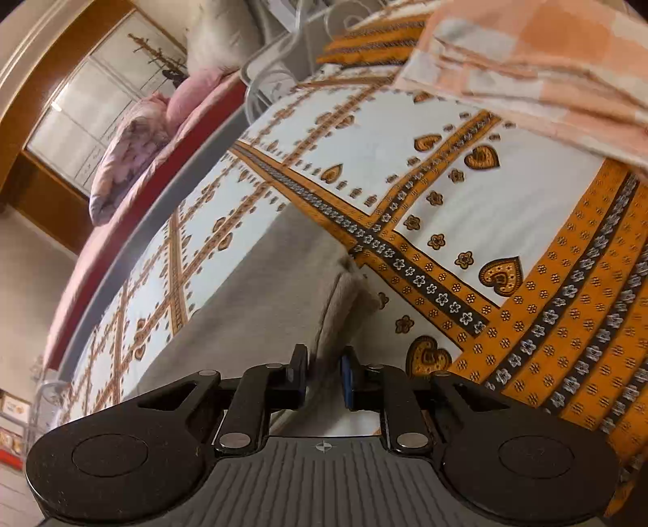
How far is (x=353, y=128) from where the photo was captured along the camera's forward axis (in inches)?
12.48

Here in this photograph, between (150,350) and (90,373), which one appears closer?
(150,350)

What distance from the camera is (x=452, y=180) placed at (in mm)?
199

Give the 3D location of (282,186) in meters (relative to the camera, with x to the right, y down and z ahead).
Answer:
(-0.050, -0.110, 0.340)

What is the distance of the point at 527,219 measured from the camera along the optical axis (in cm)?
15.0

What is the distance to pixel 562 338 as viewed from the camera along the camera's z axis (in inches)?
4.36

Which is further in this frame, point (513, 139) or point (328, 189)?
point (328, 189)

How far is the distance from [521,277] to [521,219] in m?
0.040

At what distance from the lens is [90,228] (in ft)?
10.569

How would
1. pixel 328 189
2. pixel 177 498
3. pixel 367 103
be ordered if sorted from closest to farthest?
1. pixel 177 498
2. pixel 328 189
3. pixel 367 103

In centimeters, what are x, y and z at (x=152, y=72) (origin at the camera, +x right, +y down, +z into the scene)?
(-203.9, -246.4, 251.2)

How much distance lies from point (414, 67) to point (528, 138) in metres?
0.193

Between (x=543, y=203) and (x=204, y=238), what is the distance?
1.302 feet

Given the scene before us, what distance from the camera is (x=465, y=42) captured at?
8.43 inches

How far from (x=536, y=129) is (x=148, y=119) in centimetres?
138.8

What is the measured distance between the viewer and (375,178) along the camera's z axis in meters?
0.249

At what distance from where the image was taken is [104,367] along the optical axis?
45.4 cm

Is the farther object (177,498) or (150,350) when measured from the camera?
(150,350)

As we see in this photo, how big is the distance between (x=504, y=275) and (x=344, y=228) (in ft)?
0.431

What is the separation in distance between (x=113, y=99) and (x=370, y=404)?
4.120 meters

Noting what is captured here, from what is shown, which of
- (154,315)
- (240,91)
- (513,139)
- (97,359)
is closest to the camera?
(513,139)

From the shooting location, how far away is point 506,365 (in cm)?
12.4

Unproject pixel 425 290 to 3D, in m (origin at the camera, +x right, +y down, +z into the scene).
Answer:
(0.060, 0.006, 0.172)
